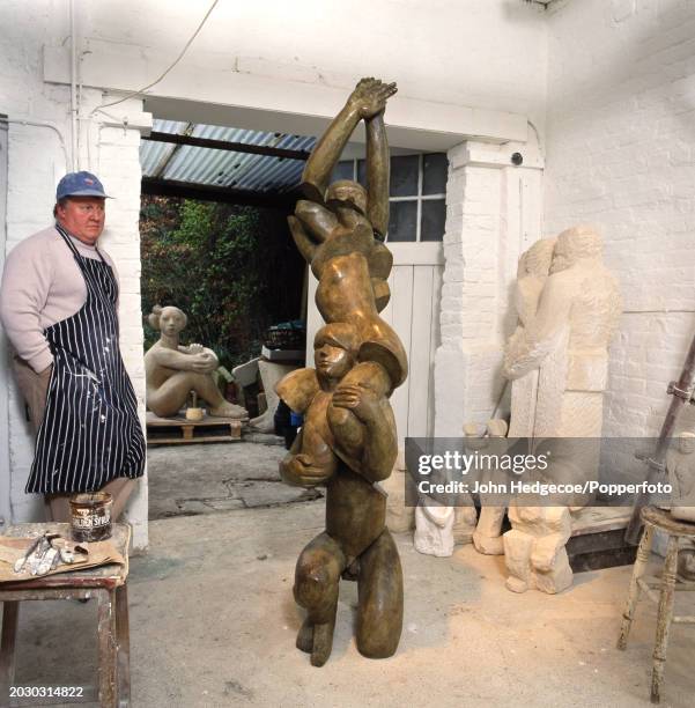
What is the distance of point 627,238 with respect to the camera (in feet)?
12.6

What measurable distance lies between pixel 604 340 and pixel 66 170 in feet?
9.88

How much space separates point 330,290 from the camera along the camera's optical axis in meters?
2.45

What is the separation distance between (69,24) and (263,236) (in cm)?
604

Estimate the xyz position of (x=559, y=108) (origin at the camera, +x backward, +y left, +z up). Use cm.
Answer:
(-439, -143, 166)

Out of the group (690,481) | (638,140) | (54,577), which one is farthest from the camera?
(638,140)

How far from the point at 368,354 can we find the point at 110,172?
6.62 ft

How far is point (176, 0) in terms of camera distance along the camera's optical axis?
3.59 m

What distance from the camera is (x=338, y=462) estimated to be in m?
2.46

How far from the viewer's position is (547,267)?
3805 millimetres

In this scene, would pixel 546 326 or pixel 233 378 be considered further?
pixel 233 378

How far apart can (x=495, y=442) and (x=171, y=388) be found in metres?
3.86

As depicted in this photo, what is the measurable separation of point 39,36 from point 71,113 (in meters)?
0.41

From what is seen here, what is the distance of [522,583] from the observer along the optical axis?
318 centimetres

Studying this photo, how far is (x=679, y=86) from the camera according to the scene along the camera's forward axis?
138 inches

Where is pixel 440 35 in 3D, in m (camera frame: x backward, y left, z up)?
(-4.19, -0.60, 2.06)

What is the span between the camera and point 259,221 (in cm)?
939

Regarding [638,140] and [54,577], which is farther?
[638,140]

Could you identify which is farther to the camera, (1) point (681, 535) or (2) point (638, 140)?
(2) point (638, 140)

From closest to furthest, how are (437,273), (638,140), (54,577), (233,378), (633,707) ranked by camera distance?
(54,577) < (633,707) < (638,140) < (437,273) < (233,378)

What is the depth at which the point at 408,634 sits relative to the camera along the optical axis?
9.02 feet

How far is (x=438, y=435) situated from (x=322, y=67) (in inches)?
101

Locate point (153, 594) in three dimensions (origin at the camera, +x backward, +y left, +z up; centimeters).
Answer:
(-310, 93, -115)
